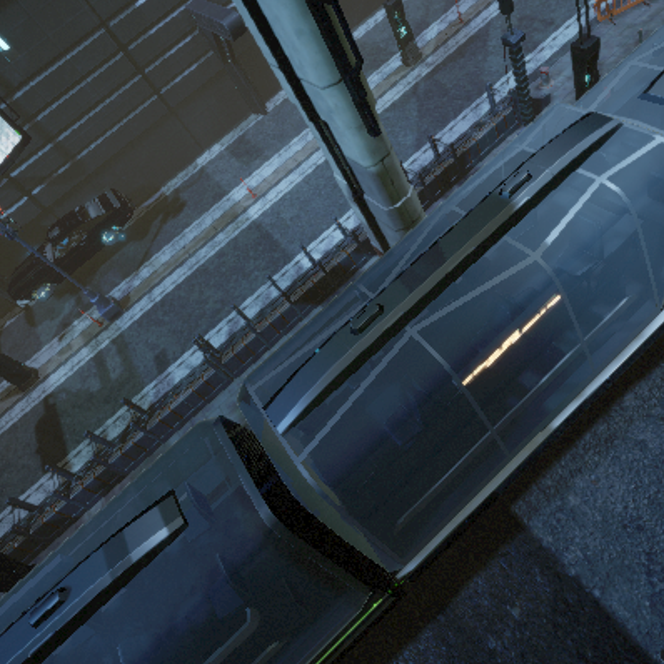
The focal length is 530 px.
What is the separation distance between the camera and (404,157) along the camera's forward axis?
16.2m

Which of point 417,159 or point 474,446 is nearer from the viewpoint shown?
point 474,446

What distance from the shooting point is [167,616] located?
28.1 ft

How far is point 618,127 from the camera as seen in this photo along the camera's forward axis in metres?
7.21

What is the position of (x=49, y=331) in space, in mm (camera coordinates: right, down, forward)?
(-10140, -168, 19258)

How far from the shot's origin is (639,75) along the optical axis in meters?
9.47

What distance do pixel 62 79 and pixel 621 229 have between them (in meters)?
17.7

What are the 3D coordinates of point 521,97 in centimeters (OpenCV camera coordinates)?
(480, -598, 1280)

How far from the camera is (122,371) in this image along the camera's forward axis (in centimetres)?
1655

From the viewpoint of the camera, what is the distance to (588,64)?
1264 cm

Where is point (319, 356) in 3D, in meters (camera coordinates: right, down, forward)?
(-0.17, 0.26, 7.13)

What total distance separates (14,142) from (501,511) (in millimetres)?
18435

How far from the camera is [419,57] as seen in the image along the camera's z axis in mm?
18346

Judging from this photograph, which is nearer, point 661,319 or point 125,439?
point 661,319

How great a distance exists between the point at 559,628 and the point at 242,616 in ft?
18.0

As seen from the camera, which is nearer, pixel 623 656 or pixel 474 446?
pixel 474 446

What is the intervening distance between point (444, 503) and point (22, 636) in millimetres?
5750

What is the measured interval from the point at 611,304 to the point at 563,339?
1.04 metres

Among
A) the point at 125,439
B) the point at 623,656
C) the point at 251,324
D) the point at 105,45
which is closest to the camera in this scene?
the point at 623,656

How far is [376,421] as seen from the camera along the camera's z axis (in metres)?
8.68

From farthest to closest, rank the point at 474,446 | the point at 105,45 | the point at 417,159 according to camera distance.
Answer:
1. the point at 105,45
2. the point at 417,159
3. the point at 474,446

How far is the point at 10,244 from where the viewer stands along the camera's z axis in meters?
19.6

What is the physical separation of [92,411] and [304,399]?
37.7 ft
